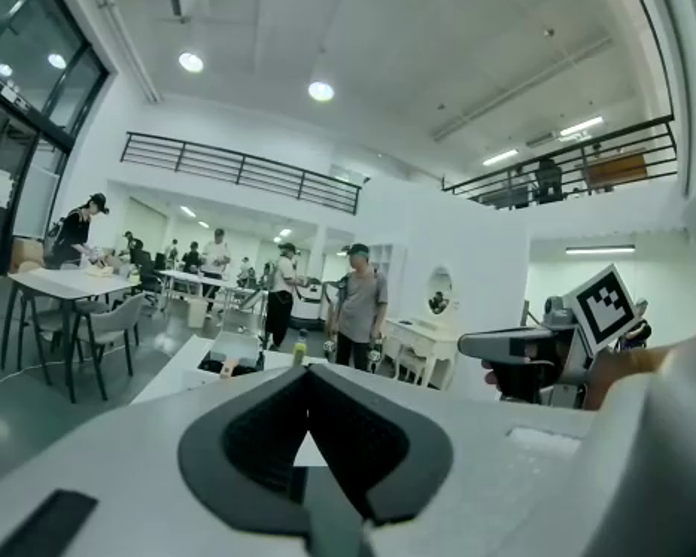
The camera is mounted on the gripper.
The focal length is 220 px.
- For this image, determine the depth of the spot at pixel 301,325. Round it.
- ~4.5 m
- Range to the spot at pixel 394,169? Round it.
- ~7.1 m
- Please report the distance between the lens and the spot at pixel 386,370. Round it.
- ~3.4 m
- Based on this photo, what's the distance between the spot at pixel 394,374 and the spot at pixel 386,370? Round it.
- ~0.2 m
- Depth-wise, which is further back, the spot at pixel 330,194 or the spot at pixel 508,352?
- the spot at pixel 330,194
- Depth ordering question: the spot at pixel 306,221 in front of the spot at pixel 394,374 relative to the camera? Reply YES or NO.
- NO
